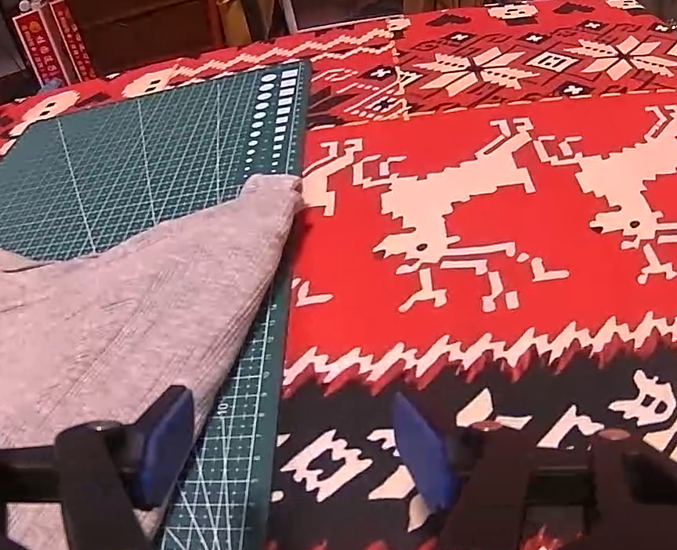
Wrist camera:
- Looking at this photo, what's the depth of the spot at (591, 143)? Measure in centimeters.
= 33.5
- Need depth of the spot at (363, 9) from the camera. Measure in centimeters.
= 186.2
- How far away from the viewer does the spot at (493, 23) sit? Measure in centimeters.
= 50.3
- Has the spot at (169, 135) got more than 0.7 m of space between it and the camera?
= no
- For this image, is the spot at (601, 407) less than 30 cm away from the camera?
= yes
